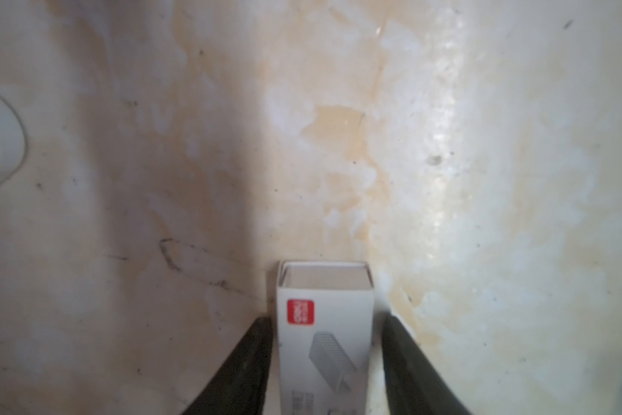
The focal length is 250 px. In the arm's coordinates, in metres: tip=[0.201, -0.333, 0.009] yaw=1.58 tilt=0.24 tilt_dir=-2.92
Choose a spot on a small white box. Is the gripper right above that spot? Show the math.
Small white box: pixel (325, 354)
Where the gripper would land: (323, 334)
Error right in the image ≈ 0.001 m
Error up in the image ≈ 0.003 m
Image right, in the arm's axes = (cos(yaw), sin(yaw)) = (cos(1.58), sin(1.58)) = (-0.009, 1.000)
Image up, in the arm's axes = (-sin(yaw), cos(yaw)) = (-1.000, -0.009)
Move = error right × image right + error up × image up = 0.001 × (-0.009, 1.000) + 0.003 × (-1.000, -0.009) = (-0.003, 0.001) m
New position = tip + move = (0.201, -0.333) + (-0.003, 0.001) = (0.198, -0.332) m
Distance to move = √((-0.003)² + 0.001²) = 0.003 m
Lined up (within 0.02 m)? 0.003 < 0.02, so yes
